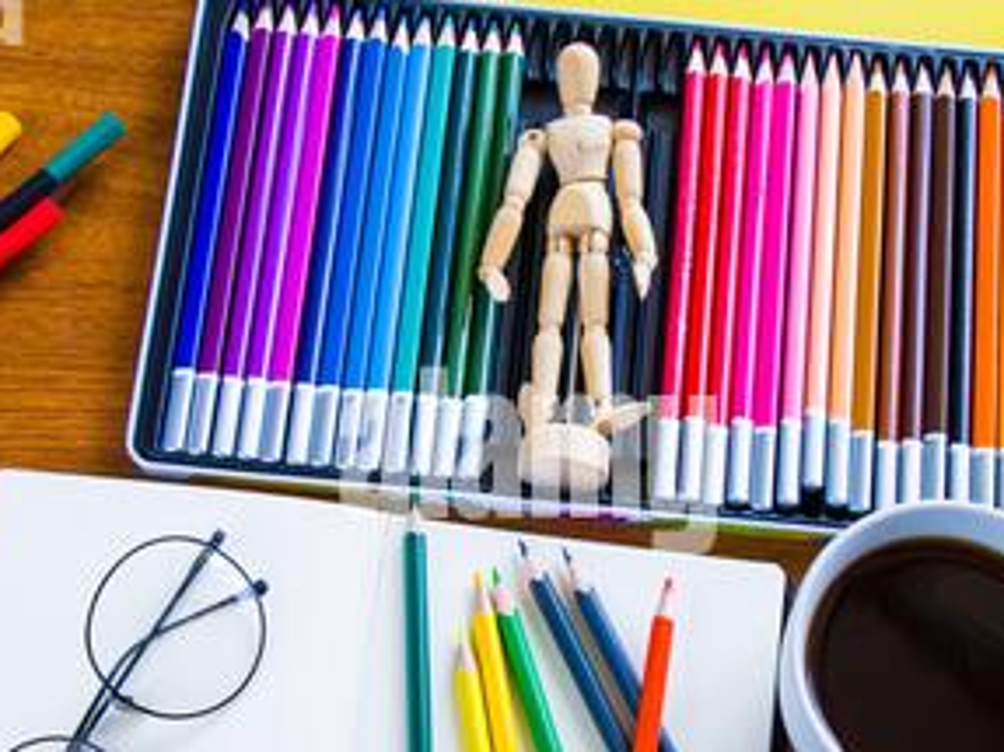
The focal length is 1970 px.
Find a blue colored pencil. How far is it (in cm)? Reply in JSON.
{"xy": [348, 243], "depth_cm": 75.0}
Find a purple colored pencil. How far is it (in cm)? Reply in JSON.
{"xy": [302, 232], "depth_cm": 75.0}
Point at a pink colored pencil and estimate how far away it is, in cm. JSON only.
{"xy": [680, 281], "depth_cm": 74.3}
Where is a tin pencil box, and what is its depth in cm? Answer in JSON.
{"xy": [739, 327], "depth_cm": 74.3}
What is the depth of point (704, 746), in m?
0.698
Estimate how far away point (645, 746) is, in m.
0.679
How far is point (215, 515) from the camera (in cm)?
72.6
